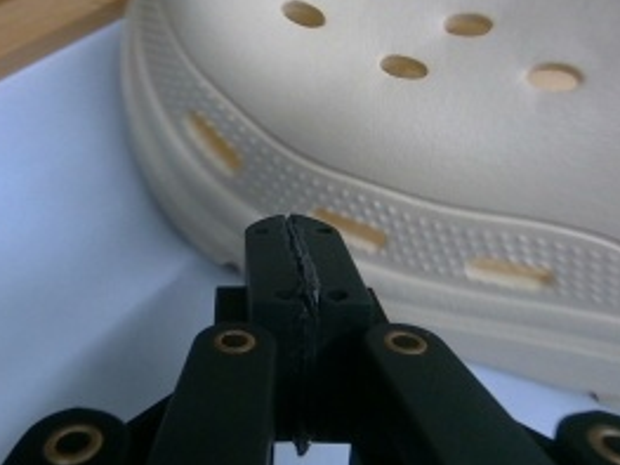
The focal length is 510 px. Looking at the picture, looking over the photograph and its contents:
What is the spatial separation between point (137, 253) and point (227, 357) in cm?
8.8

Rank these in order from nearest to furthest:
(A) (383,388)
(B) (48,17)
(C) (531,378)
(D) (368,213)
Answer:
(A) (383,388) → (D) (368,213) → (C) (531,378) → (B) (48,17)

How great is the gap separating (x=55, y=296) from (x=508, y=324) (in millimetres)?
113

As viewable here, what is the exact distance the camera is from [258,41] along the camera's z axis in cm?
12.6

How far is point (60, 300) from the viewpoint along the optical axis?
0.13 metres

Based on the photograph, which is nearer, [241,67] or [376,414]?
[376,414]

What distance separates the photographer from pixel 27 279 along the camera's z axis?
5.26 inches

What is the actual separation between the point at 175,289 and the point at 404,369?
0.296ft

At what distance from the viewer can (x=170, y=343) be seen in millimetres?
136

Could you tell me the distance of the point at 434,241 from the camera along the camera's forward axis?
0.12 meters

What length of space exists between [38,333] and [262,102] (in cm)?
8.5

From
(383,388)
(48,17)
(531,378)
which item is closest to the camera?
(383,388)

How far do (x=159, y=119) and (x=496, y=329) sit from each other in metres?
0.10

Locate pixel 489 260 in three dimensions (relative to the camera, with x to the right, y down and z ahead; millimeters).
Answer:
(41, 7, 126)

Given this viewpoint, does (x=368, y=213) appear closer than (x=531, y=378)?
Yes

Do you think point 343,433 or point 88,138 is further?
point 88,138

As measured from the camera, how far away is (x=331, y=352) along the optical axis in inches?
3.09

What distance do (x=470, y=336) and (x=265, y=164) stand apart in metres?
0.06

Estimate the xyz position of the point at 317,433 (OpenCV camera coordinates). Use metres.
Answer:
(0.001, 0.031, 0.081)

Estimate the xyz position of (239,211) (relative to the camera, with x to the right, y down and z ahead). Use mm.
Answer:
(-17, -5, 120)

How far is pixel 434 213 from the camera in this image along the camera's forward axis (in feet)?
0.41

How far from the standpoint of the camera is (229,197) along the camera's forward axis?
120mm

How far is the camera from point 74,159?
0.15 metres
